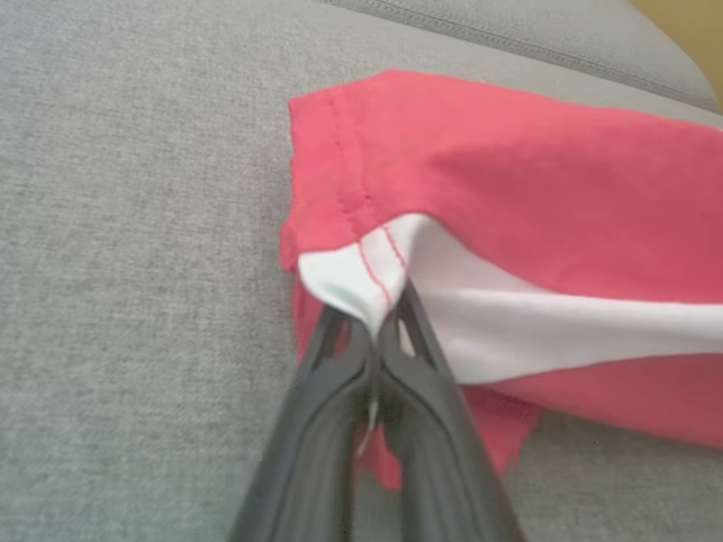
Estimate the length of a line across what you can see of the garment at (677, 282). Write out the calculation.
Real span ≈ 8.4 cm
Opposite edges: (650, 432), (706, 126)
Span in the image = sqrt((706 - 650)^2 + (432 - 126)^2) = 311 px
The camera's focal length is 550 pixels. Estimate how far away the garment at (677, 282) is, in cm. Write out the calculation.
Depth = focal length * real span / span in the image = 550 * 8.4 / 311 = 14.9 cm
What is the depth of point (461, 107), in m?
0.15
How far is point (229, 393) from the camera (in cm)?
11.9
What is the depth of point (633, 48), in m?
0.62
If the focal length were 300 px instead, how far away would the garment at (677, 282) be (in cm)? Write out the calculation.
Depth = focal length * real span / span in the image = 300 * 8.4 / 311 = 8.1 cm
